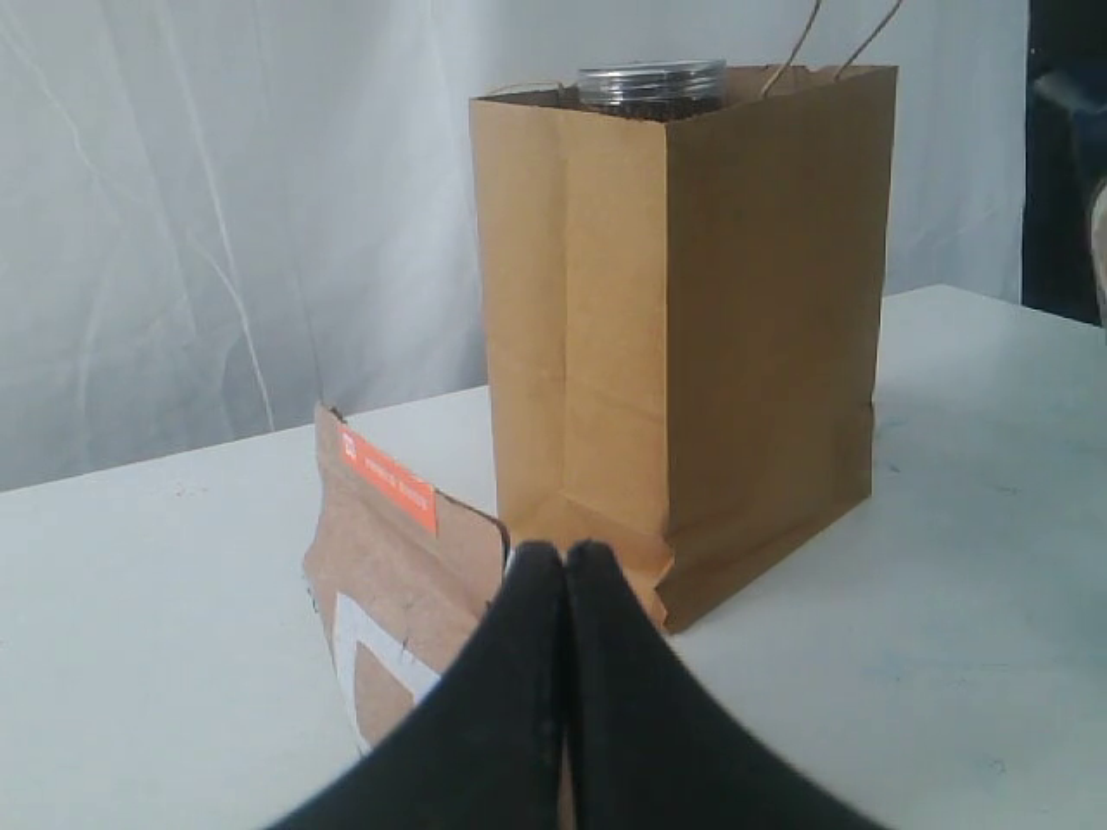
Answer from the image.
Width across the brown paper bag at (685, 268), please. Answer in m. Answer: 0.226 m
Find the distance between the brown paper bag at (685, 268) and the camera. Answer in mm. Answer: 355 mm
